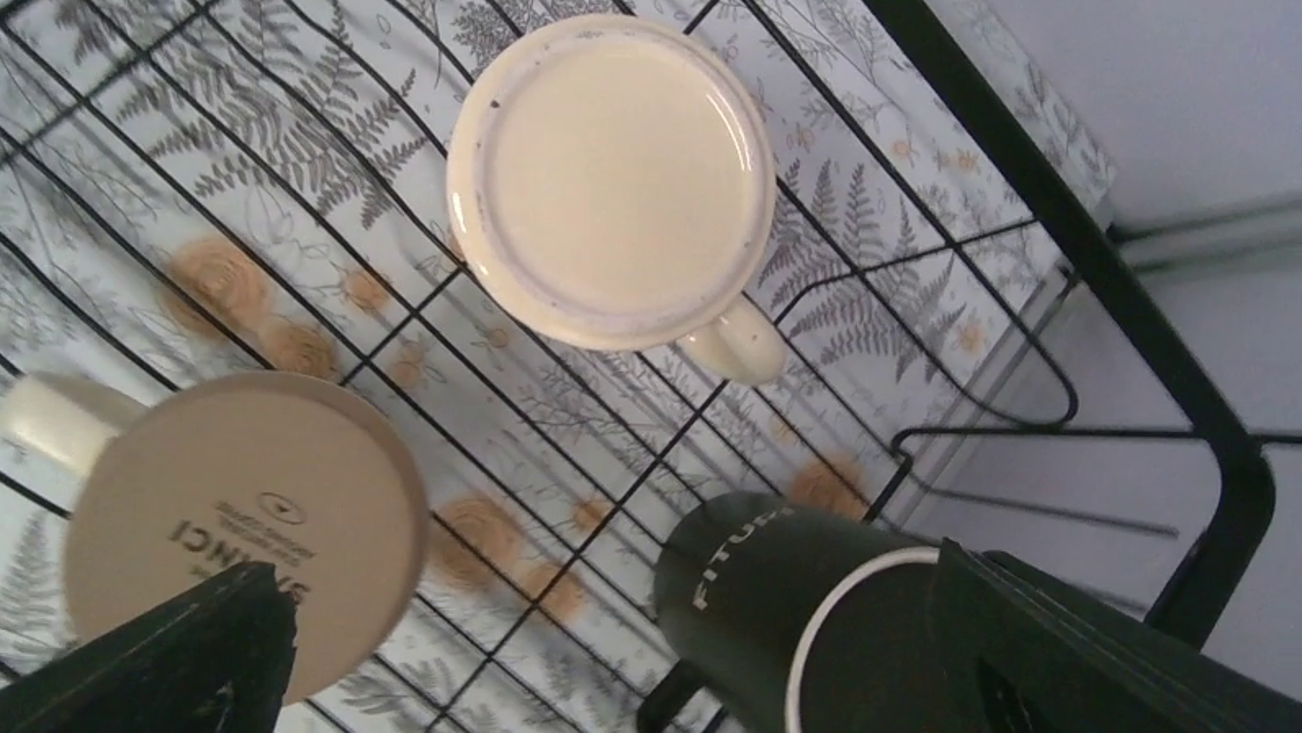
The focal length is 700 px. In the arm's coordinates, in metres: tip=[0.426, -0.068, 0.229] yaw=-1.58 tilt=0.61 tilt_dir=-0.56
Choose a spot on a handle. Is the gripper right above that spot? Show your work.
Handle: pixel (736, 344)
Going straight down, the gripper lands at: (460, 458)
Offset right in the image ≈ 0.081 m
Offset up in the image ≈ 0.044 m
Image right, in the arm's axes = (cos(yaw), sin(yaw)) = (cos(-1.58), sin(-1.58)) = (-0.009, -1.000)
Image up, in the arm's axes = (-sin(yaw), cos(yaw)) = (1.000, -0.009)
Move = offset right * image right + offset up * image up = 0.081 * (-0.009, -1.000) + 0.044 * (1.000, -0.009) = (0.043, -0.081) m
Target = tip + move = (0.426, -0.068) + (0.043, -0.081) = (0.469, -0.149) m
Distance to move = sqrt(0.043^2 + (-0.081)^2) = 0.092 m
Lined up (within 0.02 m)? 0.092 >= 0.02, so no
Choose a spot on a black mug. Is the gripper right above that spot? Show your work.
Black mug: pixel (789, 586)
Going straight down, the gripper lands at: (460, 458)
Offset right in the image ≈ 0.085 m
Offset up in the image ≈ -0.030 m
Image right, in the arm's axes = (cos(yaw), sin(yaw)) = (cos(-1.58), sin(-1.58)) = (-0.009, -1.000)
Image up, in the arm's axes = (-sin(yaw), cos(yaw)) = (1.000, -0.009)
Move = offset right * image right + offset up * image up = 0.085 * (-0.009, -1.000) + (-0.030) * (1.000, -0.009) = (-0.031, -0.085) m
Target = tip + move = (0.426, -0.068) + (-0.031, -0.085) = (0.395, -0.153) m
Distance to move = sqrt((-0.031)^2 + (-0.085)^2) = 0.090 m
Lined up (within 0.02 m)? 0.090 >= 0.02, so no
